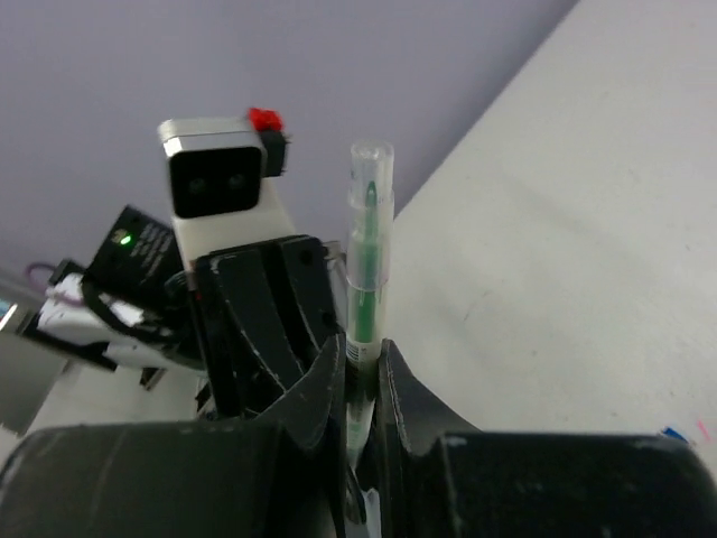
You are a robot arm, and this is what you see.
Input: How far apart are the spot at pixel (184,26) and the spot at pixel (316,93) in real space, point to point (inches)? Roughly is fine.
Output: I get 7 inches.
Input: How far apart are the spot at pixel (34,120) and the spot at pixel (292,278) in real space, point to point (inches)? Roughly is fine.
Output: I get 21 inches.
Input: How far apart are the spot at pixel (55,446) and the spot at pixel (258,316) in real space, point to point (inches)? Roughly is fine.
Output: I get 7 inches.
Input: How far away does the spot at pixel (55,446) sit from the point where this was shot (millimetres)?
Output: I'd say 33 millimetres.
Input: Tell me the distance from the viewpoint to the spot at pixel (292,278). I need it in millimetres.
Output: The camera is 212 millimetres from the spot at pixel (292,278).
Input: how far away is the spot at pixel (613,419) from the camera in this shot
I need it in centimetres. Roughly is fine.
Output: The spot at pixel (613,419) sits about 31 centimetres away.
